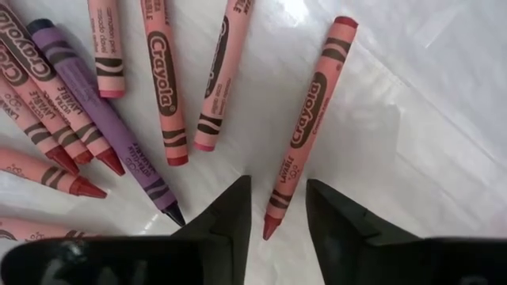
**Question:** If the purple crayon seen at (104, 119) were packed so it is in the same image column as the red crayon seen at (305, 130), would that mean pushing it left?
**Answer:** No.

**Question:** If this image were rotated 180 degrees, on which side of the purple crayon seen at (104, 119) would the red crayon seen at (305, 130) be, right or left?
**Answer:** Left.

